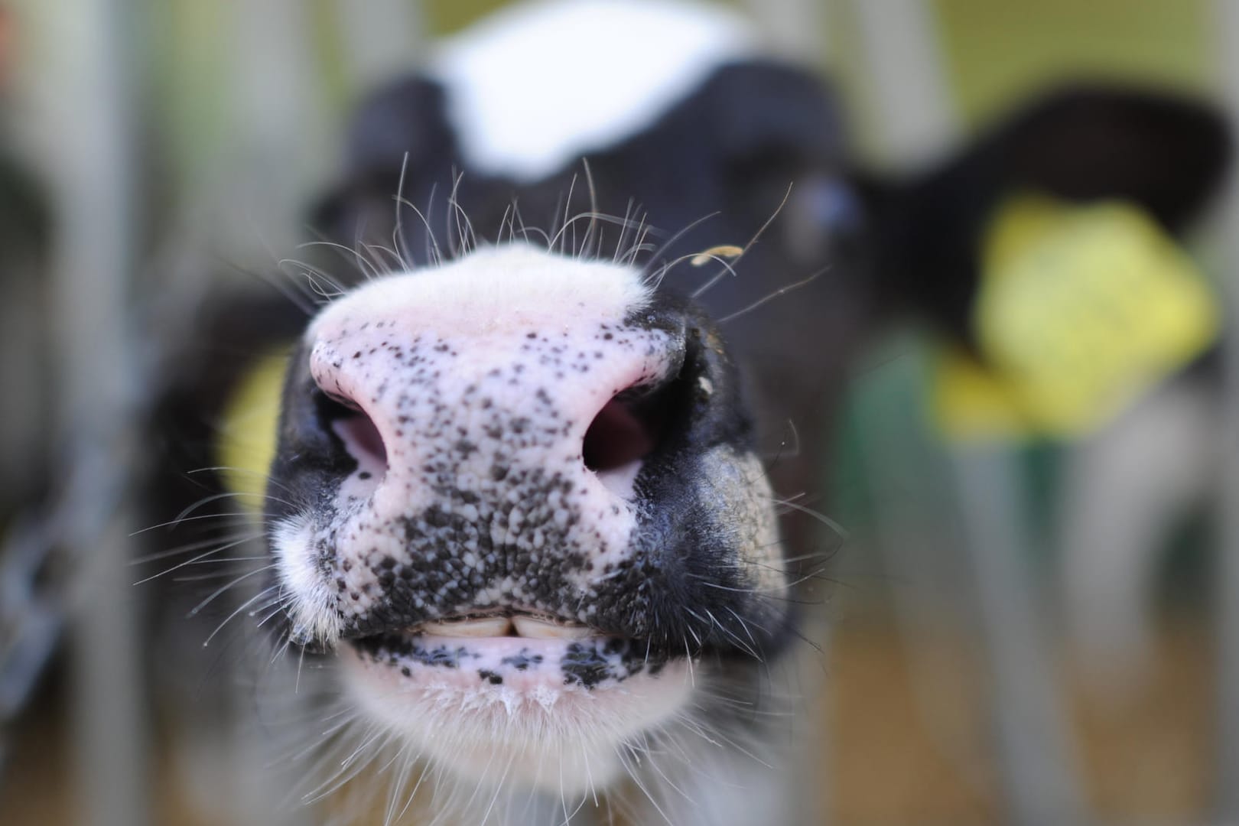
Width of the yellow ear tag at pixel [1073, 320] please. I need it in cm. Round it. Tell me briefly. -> About 6 centimeters, judging by the image.
